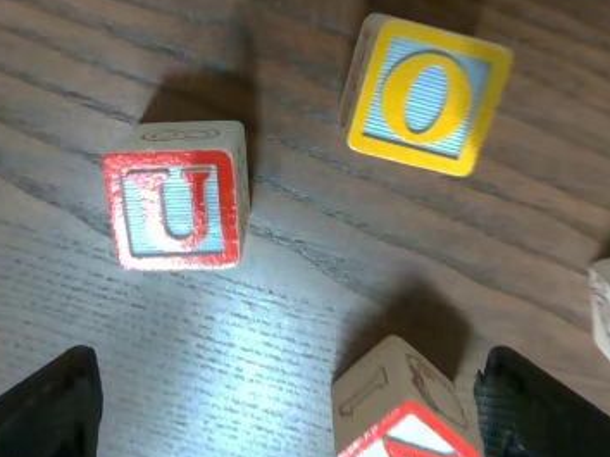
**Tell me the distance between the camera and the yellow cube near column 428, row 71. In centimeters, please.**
around 12.1 centimetres

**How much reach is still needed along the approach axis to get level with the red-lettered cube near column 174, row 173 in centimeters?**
around 4.5 centimetres

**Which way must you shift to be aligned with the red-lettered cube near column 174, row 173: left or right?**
left

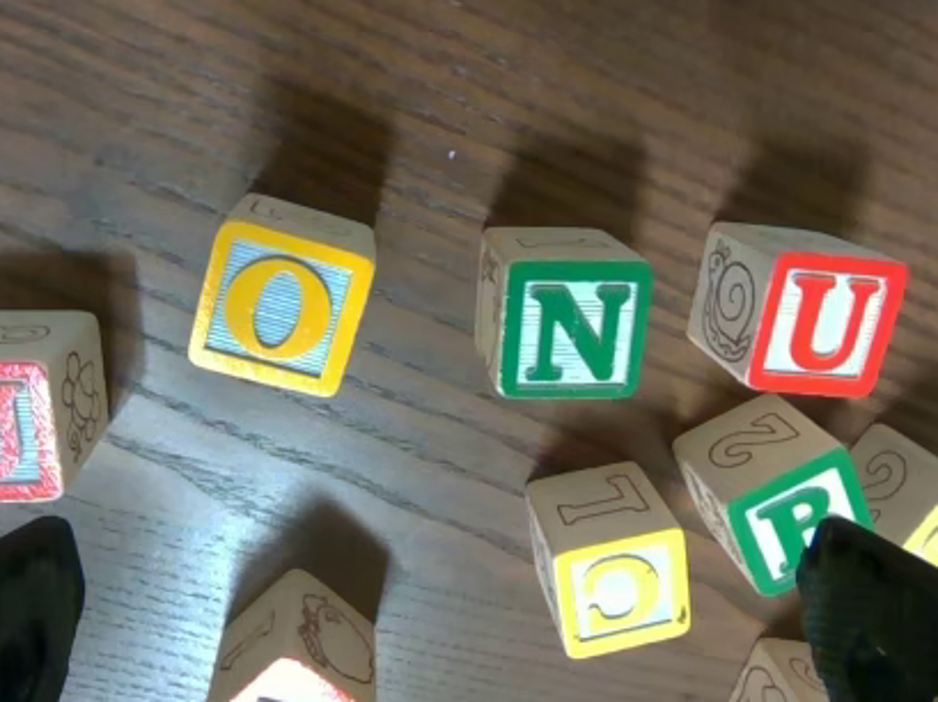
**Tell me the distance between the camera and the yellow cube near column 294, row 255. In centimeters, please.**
around 13.8 centimetres

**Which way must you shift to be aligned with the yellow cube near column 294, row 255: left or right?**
left

